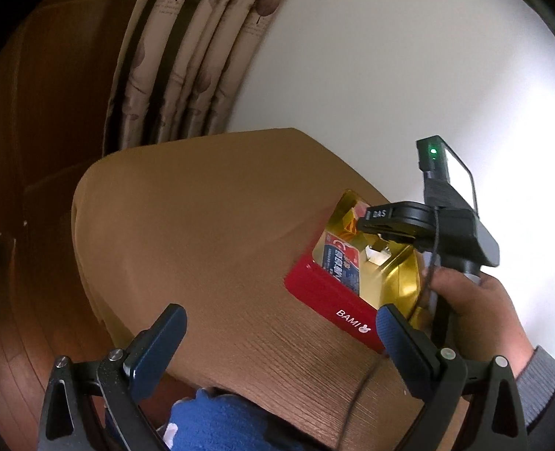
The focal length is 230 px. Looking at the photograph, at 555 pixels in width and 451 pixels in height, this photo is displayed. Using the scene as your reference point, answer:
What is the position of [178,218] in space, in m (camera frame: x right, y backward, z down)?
(-0.115, -0.245, -0.009)

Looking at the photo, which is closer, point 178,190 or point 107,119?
point 178,190

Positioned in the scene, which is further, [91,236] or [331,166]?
[331,166]

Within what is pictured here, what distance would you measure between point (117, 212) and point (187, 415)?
8.66 inches

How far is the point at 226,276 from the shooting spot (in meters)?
0.222

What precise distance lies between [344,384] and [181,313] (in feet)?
0.628

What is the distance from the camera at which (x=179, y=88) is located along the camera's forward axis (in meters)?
0.564

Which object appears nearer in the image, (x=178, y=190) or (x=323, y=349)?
(x=323, y=349)

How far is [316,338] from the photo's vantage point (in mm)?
214

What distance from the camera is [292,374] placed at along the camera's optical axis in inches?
6.91

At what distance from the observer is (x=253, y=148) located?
444 mm

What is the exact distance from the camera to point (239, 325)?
0.631 ft

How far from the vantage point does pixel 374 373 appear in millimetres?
205

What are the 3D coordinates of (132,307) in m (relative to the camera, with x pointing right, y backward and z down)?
(-0.134, -0.166, 0.073)

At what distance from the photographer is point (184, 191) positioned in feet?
0.912

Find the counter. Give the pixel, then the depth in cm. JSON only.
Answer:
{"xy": [195, 226], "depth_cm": 25.0}

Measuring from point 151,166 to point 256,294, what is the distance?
232 mm

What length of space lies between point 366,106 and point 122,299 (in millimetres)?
668
